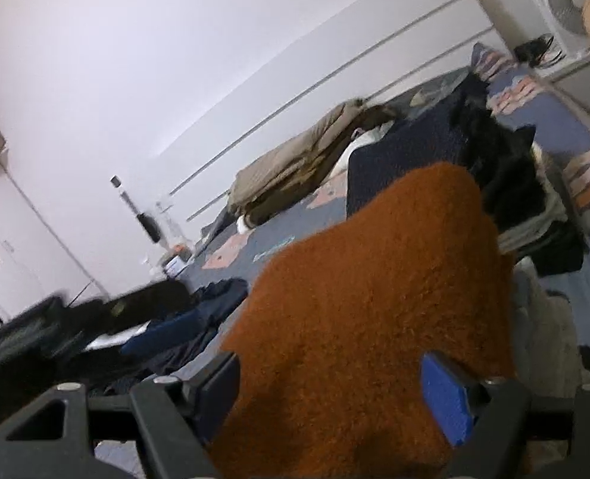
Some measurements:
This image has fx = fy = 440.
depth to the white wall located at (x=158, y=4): 1.77 m
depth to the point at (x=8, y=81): 2.21 m
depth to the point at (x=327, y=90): 1.71 m
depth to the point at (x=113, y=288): 2.85 m
